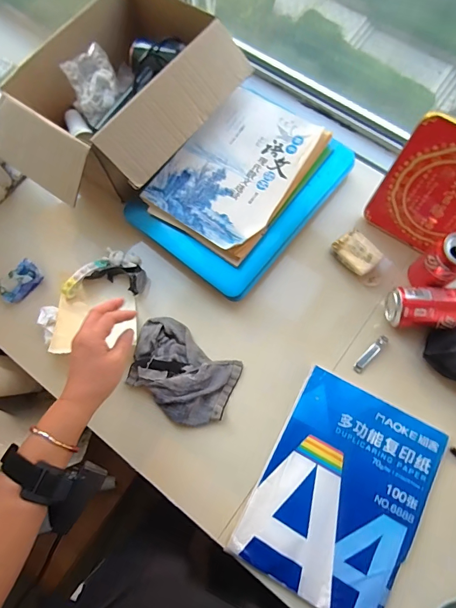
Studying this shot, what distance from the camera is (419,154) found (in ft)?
1.809

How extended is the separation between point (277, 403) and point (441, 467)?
0.256 m

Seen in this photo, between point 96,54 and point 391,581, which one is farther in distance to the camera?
point 96,54

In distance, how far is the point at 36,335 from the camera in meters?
0.649

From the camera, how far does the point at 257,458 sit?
0.561 metres

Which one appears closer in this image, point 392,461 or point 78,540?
point 392,461

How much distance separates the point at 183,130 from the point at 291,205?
0.728ft

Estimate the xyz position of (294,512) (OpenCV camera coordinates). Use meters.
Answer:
(0.095, 0.298, 0.523)

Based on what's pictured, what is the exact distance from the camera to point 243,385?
60.1 centimetres

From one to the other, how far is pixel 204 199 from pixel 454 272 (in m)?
0.406

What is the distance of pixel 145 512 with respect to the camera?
0.740m

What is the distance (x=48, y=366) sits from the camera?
0.645m

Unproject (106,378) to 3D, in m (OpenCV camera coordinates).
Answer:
(-0.145, 0.089, 0.438)

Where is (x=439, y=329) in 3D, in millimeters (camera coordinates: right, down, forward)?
(339, 41, 588)

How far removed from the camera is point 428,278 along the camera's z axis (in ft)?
1.987

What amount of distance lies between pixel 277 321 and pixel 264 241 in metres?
0.140

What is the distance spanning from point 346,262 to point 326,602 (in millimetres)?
501

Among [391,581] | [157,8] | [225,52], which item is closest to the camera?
[391,581]

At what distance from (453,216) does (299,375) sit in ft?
1.152

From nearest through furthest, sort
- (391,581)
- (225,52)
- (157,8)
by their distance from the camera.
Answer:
(391,581), (225,52), (157,8)

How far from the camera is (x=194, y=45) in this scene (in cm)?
59.4

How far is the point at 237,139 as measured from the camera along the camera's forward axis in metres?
0.651
